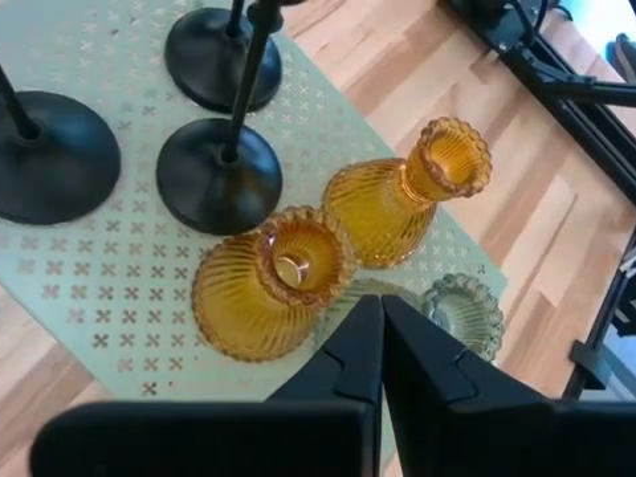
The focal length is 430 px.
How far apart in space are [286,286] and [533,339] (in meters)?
0.41

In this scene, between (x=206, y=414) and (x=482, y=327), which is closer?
(x=206, y=414)

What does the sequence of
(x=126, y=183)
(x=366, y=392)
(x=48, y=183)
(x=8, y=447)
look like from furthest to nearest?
(x=8, y=447), (x=126, y=183), (x=48, y=183), (x=366, y=392)

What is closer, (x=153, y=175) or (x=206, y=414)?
(x=206, y=414)

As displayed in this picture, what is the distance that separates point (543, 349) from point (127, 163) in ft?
1.52

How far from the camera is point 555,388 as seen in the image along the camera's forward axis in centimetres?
46.5

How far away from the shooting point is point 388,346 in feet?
0.28

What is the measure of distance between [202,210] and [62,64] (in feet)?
0.37

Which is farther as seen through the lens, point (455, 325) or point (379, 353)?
point (455, 325)

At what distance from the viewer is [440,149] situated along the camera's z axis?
205mm

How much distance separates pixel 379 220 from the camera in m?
0.25

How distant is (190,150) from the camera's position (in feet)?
0.78

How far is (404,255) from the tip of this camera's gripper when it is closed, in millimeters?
166

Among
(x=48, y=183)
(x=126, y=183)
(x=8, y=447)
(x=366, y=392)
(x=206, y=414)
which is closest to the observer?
(x=206, y=414)

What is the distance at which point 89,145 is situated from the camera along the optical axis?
0.735 ft

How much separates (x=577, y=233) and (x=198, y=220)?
51.0cm

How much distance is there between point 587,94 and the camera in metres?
0.54

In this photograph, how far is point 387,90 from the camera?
0.50m

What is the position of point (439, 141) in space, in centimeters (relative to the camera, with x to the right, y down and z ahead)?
(5.9, -4.7, 20.5)

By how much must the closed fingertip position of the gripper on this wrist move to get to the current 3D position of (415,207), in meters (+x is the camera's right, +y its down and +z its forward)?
(0.038, -0.037, 0.128)

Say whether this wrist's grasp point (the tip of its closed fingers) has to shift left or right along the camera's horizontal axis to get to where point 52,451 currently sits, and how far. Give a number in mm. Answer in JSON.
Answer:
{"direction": "left", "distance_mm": 39}

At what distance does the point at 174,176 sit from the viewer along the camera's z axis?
23.5 cm

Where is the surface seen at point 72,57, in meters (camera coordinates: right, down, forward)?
(-0.137, -0.101, 0.248)

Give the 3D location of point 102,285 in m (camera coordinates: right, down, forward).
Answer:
(-0.108, 0.024, 0.221)

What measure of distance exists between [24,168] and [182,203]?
0.07 m

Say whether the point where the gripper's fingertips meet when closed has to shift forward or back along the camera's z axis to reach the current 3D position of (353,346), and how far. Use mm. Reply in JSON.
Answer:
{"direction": "back", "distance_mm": 33}

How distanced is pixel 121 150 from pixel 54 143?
0.04m
